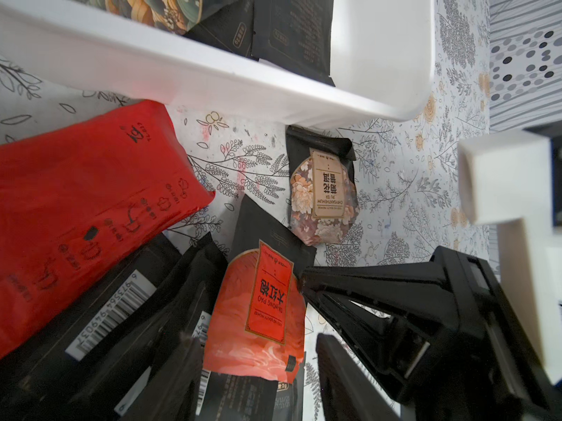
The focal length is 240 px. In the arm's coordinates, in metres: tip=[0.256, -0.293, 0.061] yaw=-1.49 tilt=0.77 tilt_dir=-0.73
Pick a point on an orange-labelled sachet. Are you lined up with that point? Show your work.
Orange-labelled sachet: at (257, 309)
Where the gripper would land if lowered straight down: (225, 324)
Offset right in the image ≈ 0.022 m
Offset up in the image ≈ 0.000 m
Image right, in the arm's axes = (cos(yaw), sin(yaw)) = (cos(-1.49), sin(-1.49)) = (0.081, -0.997)
Image up, in the arm's axes = (-sin(yaw), cos(yaw)) = (0.997, 0.081)
Move = offset right · image right + offset up · image up = 0.022 · (0.081, -0.997) + 0.000 · (0.997, 0.081) = (0.002, -0.022) m
New position = tip + move = (0.256, -0.293) + (0.002, -0.022) = (0.258, -0.315) m
Length of the move = √(0.002² + (-0.022)²) = 0.022 m
Lined up (within 0.02 m)? 0.022 ≥ 0.02, so no
